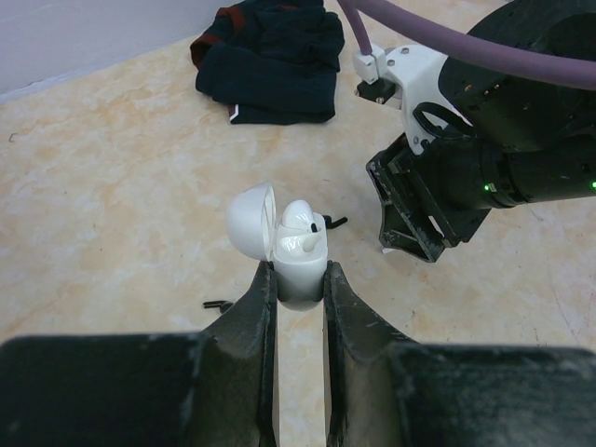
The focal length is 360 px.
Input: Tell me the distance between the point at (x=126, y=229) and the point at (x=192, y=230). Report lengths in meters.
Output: 0.070m
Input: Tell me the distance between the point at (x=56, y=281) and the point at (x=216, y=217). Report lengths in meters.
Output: 0.165m
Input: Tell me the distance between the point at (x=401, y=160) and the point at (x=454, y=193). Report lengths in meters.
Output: 0.046m
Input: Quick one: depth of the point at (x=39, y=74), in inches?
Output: About 19.0in from the camera.
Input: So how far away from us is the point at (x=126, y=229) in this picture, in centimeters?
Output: 38.2cm.
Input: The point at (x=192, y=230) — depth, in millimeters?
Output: Its depth is about 384mm.
